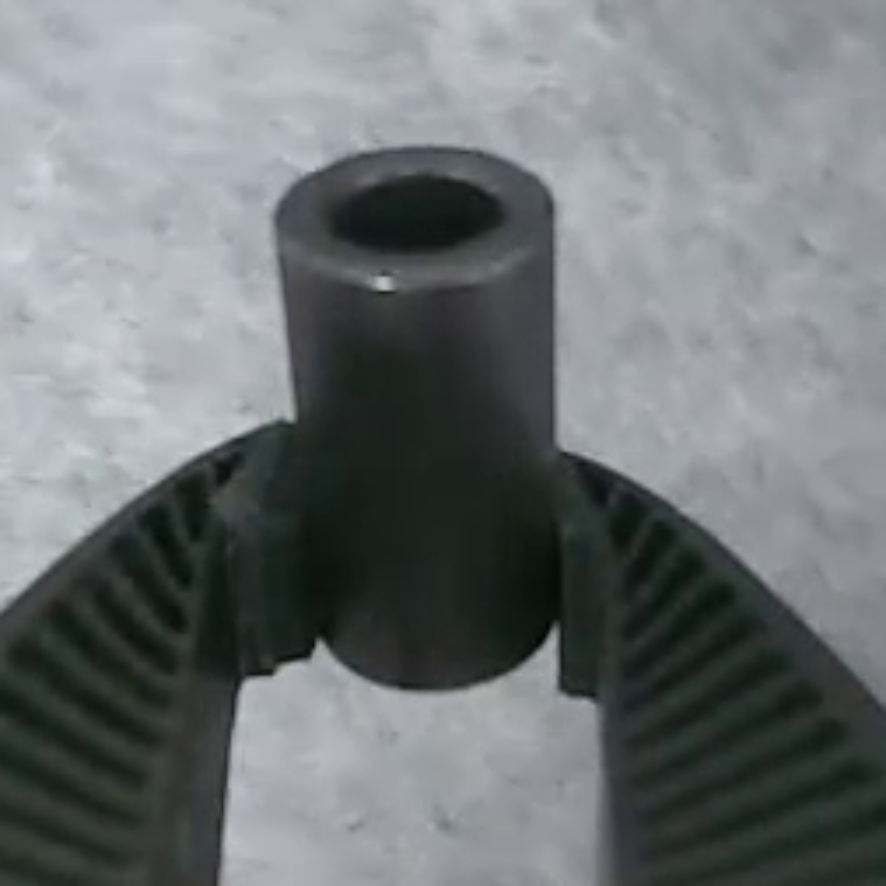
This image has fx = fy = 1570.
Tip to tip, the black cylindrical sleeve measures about 4.1 cm.
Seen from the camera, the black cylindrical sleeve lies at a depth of 10.8 cm.
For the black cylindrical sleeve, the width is 1.9 cm.
